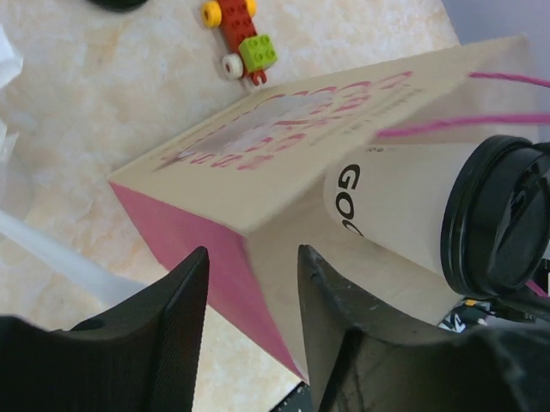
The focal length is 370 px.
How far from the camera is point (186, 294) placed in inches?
3.64

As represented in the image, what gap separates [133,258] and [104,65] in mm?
205

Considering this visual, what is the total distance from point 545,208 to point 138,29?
40.1cm

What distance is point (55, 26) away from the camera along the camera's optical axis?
0.357 metres

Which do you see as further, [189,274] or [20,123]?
[20,123]

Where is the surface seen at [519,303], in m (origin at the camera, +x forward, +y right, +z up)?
(0.197, 0.125, -0.050)

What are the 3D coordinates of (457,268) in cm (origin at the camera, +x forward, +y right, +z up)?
(18.6, 8.9, -3.1)

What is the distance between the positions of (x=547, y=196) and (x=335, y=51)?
0.389 m

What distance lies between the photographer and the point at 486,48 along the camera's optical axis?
23.9 centimetres

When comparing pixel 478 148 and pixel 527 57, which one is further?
pixel 527 57

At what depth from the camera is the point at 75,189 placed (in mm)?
357

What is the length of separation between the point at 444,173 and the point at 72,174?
1.088 feet

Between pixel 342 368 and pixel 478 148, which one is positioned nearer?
pixel 342 368

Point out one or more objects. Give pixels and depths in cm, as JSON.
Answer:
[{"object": "small brick toy", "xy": [239, 39], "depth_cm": 42.2}, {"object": "cup", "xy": [399, 206], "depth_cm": 20.8}]

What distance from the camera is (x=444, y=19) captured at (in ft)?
2.094

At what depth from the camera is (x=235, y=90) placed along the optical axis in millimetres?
447

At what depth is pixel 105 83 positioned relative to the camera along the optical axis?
377 mm

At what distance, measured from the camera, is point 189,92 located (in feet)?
1.375
